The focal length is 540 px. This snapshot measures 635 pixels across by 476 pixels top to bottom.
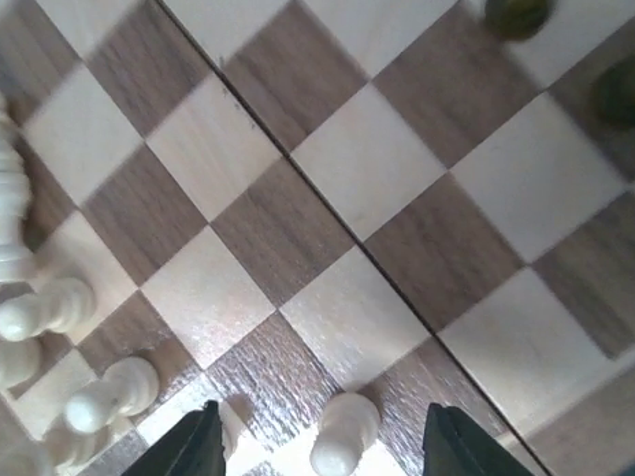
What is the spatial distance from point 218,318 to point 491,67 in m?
0.097

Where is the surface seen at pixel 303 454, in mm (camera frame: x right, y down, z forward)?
(-4, 60, 147)

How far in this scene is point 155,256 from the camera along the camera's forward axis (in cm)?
15.4

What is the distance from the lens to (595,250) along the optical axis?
0.425 ft

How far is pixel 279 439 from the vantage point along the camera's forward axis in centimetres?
14.9

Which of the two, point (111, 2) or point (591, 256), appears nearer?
point (591, 256)

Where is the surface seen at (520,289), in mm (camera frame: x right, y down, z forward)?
(50, 13, 133)

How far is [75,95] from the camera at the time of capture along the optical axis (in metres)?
0.156

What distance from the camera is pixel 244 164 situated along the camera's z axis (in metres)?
0.146

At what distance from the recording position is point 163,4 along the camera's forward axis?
14.9 centimetres

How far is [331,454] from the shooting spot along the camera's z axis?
121 millimetres

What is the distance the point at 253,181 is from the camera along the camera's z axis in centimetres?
14.6

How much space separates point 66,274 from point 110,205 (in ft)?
0.085

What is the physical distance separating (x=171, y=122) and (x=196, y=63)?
1.7 centimetres

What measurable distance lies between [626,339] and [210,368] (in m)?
0.108

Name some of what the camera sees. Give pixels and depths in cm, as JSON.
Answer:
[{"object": "pale pawn", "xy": [341, 434], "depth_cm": 12.7}, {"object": "chessboard", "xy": [382, 160], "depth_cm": 13.9}]

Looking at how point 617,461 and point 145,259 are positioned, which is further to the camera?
point 145,259
